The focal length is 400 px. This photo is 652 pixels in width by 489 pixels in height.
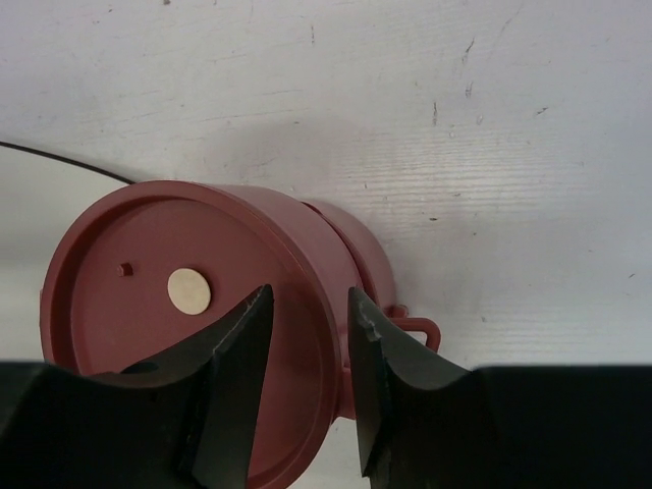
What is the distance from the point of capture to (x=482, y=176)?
0.26 metres

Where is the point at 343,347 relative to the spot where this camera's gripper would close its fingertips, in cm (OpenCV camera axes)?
(1.3, 2.1, 0.7)

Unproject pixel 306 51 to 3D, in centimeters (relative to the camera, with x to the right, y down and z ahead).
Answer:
(-1.4, -14.2, 28.3)

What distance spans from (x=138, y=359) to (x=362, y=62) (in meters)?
0.23

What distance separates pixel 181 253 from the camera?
17.2 centimetres

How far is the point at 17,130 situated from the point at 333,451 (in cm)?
40.3

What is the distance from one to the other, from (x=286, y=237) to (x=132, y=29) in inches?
11.24

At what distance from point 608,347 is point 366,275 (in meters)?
0.16

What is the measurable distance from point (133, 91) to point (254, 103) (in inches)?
4.41

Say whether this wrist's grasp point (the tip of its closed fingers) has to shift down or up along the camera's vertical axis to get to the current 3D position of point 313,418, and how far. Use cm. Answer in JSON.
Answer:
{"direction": "down", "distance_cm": 5.2}

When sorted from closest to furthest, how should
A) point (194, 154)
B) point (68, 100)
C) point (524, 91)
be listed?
point (524, 91)
point (194, 154)
point (68, 100)

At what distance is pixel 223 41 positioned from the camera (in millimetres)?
300

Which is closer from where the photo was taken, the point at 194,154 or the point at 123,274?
the point at 123,274

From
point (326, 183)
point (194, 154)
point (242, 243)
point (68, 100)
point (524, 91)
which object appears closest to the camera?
point (242, 243)

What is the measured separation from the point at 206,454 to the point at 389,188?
0.23 meters

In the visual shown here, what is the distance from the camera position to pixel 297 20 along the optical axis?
0.926 feet

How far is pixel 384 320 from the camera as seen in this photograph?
106 mm

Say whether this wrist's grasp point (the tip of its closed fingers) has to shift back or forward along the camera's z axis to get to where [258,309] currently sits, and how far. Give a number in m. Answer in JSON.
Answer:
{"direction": "back", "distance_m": 0.033}

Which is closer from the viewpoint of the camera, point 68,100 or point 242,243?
point 242,243

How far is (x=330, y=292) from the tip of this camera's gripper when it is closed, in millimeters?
10

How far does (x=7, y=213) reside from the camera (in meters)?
0.37

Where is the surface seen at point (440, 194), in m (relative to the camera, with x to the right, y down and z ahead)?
(0.076, -0.038, 0.264)

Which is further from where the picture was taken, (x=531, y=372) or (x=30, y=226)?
(x=30, y=226)

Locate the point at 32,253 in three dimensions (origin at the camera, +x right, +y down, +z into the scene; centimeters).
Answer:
(-27.6, 0.2, 37.0)

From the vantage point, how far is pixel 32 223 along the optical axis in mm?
364

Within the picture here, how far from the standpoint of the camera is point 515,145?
24.8 cm

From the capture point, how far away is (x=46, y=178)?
1.147ft
